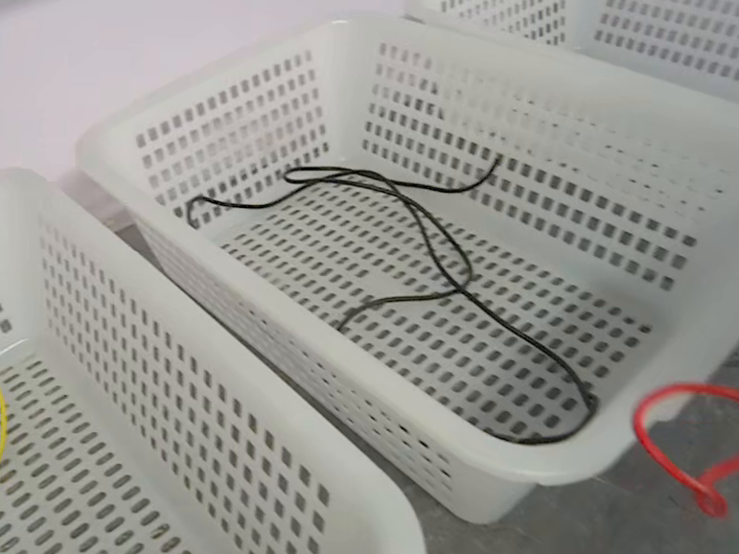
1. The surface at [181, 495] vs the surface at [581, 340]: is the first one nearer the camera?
yes
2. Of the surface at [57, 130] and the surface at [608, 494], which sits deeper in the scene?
The surface at [57, 130] lies farther out.
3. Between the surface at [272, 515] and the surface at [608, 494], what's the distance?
Looks like 17.6 cm.
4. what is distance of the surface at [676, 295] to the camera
That's 42.6 cm.
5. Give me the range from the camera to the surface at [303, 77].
It's roughly 51.1 cm from the lens.
